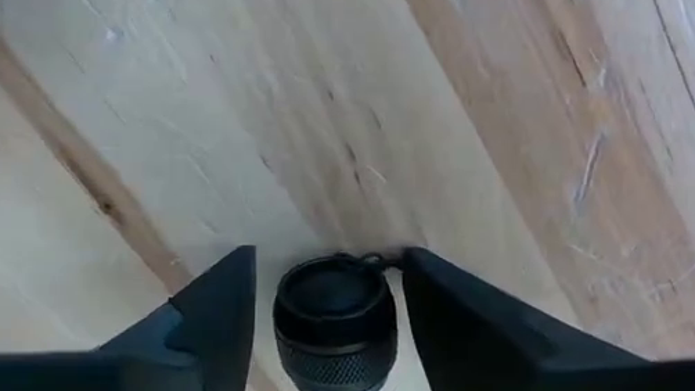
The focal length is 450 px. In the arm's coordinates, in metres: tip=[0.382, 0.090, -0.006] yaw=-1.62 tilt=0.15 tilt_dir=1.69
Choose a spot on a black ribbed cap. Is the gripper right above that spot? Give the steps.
Black ribbed cap: pixel (332, 332)
Where the gripper would land: (341, 248)
Offset right in the picture ≈ 0.000 m
Offset up in the picture ≈ -0.012 m
Picture right, in the arm's axes = (cos(yaw), sin(yaw)) = (cos(-1.62), sin(-1.62)) = (-0.049, -0.999)
Picture up, in the arm's axes = (-sin(yaw), cos(yaw)) = (0.999, -0.049)
Move = offset right * picture right + offset up * picture up = 0.000 * (-0.049, -0.999) + (-0.012) * (0.999, -0.049) = (-0.012, 0.001) m
New position = tip + move = (0.382, 0.090) + (-0.012, 0.001) = (0.370, 0.091) m
Distance to move = sqrt((-0.012)^2 + 0.001^2) = 0.012 m
Lined up (within 0.02 m)? 0.012 < 0.02, so yes
